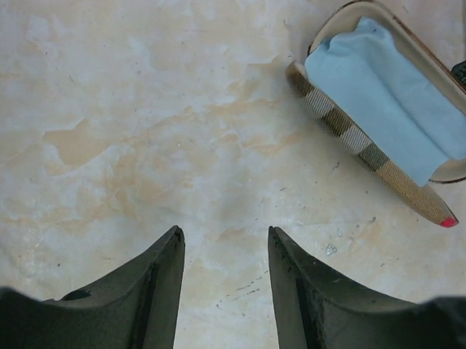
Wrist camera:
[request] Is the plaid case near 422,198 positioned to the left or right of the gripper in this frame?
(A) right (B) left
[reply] A
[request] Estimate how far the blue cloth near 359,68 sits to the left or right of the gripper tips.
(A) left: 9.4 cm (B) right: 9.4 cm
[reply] B
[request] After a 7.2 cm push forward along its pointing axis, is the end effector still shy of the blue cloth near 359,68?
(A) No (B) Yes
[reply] B
